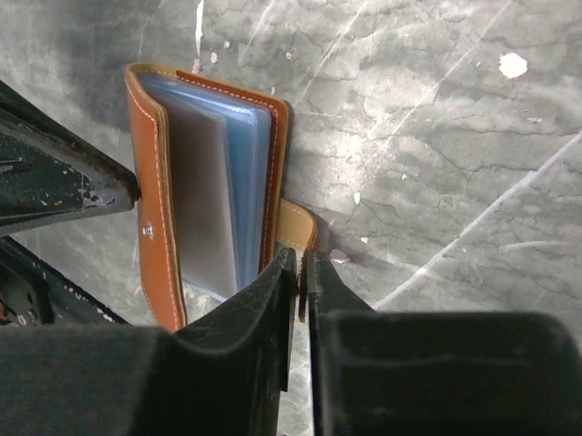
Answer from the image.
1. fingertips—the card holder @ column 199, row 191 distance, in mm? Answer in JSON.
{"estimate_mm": 61}
